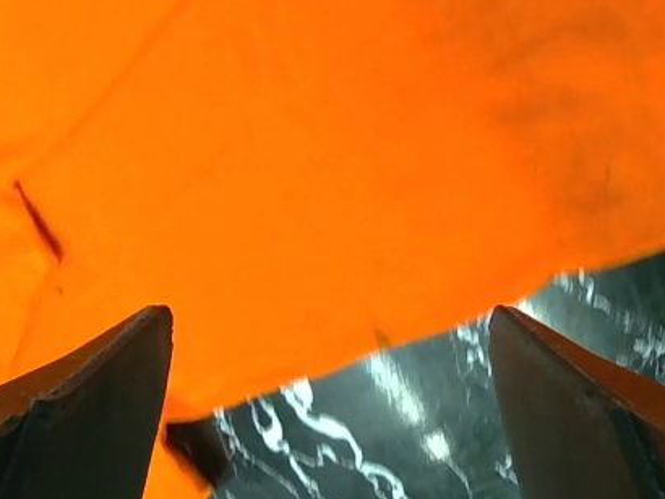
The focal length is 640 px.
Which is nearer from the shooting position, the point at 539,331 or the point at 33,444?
the point at 33,444

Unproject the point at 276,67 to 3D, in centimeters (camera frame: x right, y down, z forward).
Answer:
(-2.6, -8.4, 29.0)

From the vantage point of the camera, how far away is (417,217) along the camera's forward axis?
0.29 m

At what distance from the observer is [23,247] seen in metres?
0.42

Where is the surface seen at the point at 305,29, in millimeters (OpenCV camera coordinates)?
(-12, -96, 276)

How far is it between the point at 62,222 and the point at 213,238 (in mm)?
117

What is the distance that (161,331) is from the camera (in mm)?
144

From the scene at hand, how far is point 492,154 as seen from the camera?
0.858 ft

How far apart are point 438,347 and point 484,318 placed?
0.03 metres

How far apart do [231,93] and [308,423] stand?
0.645ft

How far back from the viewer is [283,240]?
1.079ft

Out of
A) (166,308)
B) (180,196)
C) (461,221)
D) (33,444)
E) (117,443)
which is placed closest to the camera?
(33,444)

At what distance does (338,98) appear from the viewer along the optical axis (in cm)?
28.2

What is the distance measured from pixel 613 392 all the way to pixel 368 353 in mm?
247

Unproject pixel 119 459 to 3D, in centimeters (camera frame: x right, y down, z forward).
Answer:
(-3.8, 3.7, 11.4)

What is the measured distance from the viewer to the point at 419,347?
12.63 inches

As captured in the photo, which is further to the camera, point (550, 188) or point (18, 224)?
point (18, 224)

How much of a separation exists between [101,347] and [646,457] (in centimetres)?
8.8

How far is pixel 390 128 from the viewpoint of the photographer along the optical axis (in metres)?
0.28

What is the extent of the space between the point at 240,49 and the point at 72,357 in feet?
0.71

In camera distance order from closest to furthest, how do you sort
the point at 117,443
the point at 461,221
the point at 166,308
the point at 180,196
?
the point at 117,443
the point at 166,308
the point at 461,221
the point at 180,196

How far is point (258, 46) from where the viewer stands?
289mm

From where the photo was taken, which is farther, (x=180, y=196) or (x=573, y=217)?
(x=180, y=196)
